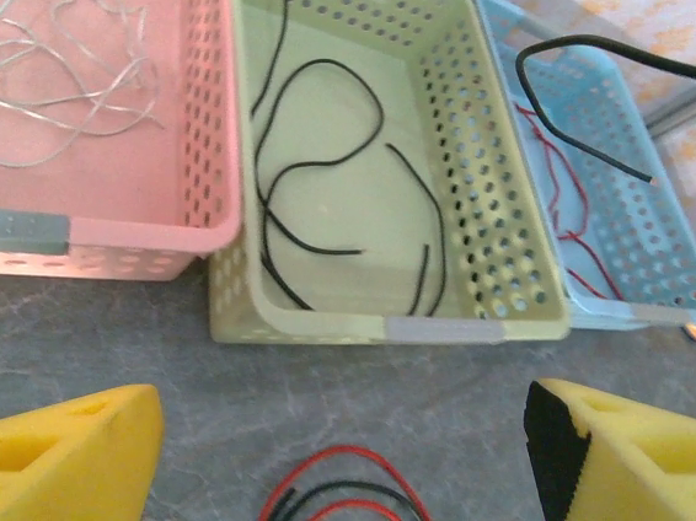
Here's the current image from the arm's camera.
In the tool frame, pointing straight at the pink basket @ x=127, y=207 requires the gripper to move down.
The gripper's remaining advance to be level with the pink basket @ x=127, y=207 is 6.8 inches.
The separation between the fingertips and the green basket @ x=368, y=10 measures 14.8 inches.
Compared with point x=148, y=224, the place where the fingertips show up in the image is lower.
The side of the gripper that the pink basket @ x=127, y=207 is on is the left.
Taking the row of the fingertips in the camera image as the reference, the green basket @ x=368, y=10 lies above it.
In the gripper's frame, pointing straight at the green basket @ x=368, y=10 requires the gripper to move up.
